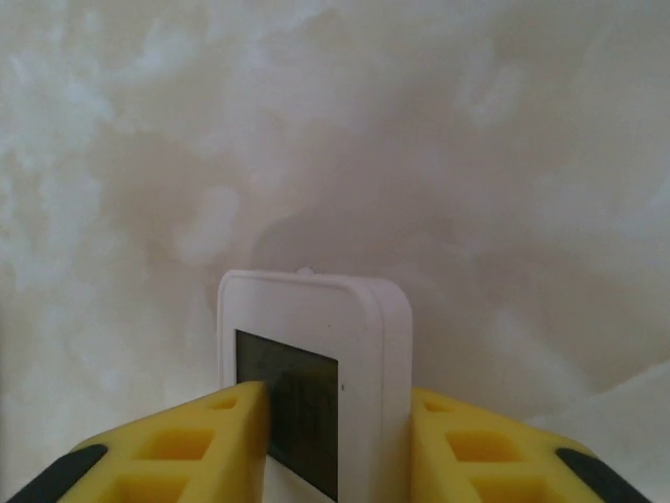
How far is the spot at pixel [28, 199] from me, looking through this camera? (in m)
That's 0.145m.
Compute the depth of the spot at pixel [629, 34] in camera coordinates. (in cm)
Looks like 8.7cm.
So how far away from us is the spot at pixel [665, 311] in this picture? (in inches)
The camera is 3.4in from the spot at pixel [665, 311].
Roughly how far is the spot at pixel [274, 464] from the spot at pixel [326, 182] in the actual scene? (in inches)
Straight line: 2.8in.
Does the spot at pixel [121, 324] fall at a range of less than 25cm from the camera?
Yes
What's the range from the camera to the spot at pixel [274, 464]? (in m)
Close to 0.096m.
